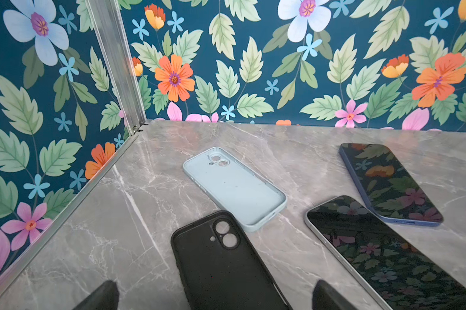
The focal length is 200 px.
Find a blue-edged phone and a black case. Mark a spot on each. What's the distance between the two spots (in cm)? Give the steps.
Blue-edged phone: pixel (388, 183), depth ≈ 25.6 cm
Black case: pixel (235, 275), depth ≈ 18.4 cm
Gap across the image ≈ 22.1 cm
Depth gap = 25.6 − 18.4 = 7.2 cm
Total distance = √(gap across the image² + depth gap²) = √(22.1² + 7.2²) = 23.2 cm
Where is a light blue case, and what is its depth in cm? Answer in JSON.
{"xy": [235, 186], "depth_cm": 27.2}
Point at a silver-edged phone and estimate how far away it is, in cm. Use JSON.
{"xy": [388, 269], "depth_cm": 18.0}
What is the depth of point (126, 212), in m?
0.248
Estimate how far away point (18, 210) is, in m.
0.264
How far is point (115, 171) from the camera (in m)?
0.310
